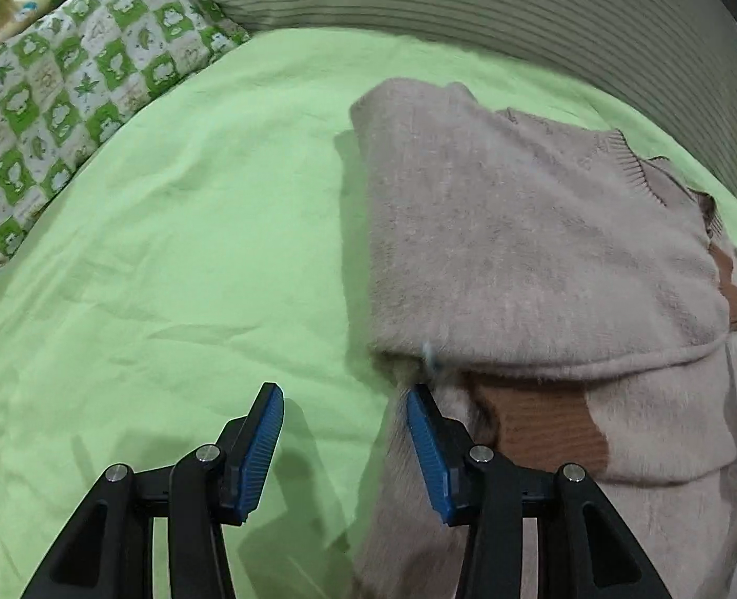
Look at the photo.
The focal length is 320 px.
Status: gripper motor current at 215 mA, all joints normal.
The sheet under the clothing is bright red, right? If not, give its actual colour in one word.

Green

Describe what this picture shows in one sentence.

A black and blue two-fingered gripper is in front of a partly folded beige sweater with brown trim on a light green sheet, with a patterned cushion in the corner.

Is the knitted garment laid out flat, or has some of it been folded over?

Some of it has been folded over.

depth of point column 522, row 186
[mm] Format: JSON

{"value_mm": 150}

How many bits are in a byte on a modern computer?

Eight bits

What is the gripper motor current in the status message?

215 mA

